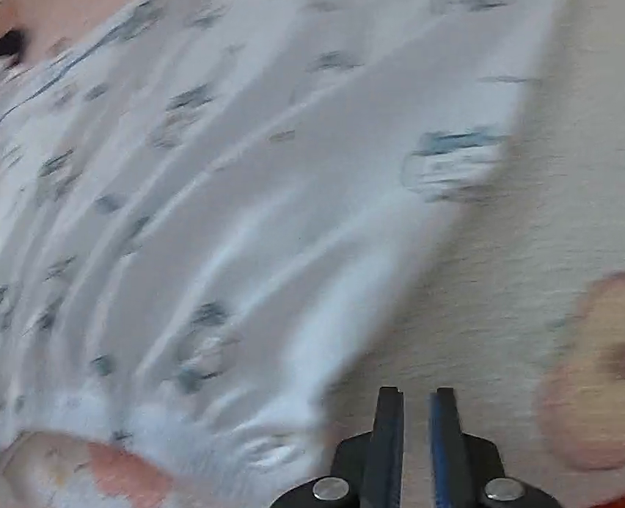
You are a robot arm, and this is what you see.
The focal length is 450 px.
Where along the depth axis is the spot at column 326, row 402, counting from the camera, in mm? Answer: approximately 148 millimeters
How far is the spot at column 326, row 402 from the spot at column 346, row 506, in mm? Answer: approximately 82 millimeters
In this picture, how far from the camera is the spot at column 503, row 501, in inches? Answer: approximately 2.4 inches
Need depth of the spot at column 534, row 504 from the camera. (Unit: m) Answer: approximately 0.057 meters
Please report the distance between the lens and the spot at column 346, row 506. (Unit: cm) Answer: approximately 6.6 centimeters
